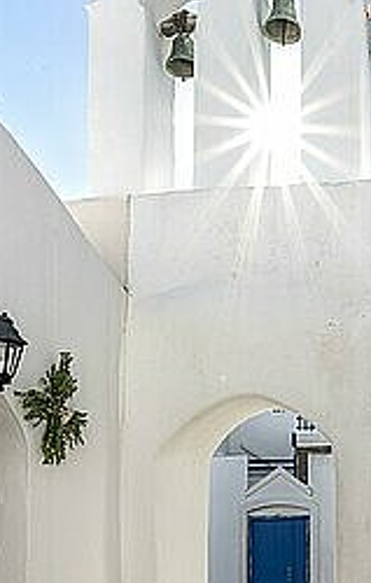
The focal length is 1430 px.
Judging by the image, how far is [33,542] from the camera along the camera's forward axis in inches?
311

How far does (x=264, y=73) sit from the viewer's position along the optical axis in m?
10.2

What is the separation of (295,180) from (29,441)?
311 cm

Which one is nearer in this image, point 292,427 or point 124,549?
point 124,549

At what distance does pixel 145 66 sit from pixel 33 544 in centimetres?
410

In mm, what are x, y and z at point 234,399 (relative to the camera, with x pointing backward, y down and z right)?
(-9767, 742, 335)

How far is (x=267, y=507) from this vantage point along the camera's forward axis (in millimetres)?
22100

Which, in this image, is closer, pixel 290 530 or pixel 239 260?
pixel 239 260

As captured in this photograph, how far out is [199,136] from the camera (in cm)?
1032

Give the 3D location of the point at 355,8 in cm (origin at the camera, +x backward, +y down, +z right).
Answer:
(-1001, -194, 117)

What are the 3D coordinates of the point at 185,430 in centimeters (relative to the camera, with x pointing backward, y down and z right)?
(-978, 95, 0)

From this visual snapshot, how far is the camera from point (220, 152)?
33.8 ft

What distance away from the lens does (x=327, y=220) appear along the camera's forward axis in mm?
9686

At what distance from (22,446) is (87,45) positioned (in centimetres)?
404

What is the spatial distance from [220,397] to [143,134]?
216 centimetres

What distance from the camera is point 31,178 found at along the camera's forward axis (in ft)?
26.4

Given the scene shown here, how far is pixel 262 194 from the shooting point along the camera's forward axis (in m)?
9.91

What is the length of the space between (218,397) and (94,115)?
2457mm

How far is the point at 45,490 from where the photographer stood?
8.17m

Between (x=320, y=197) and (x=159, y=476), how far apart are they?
7.19ft
